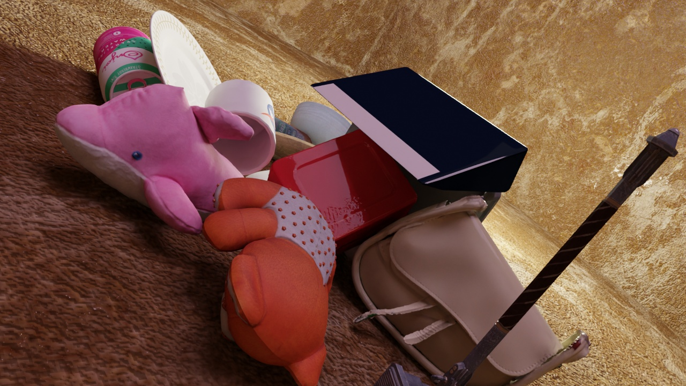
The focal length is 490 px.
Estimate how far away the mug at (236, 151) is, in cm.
63.6
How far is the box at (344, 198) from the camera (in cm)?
62.3
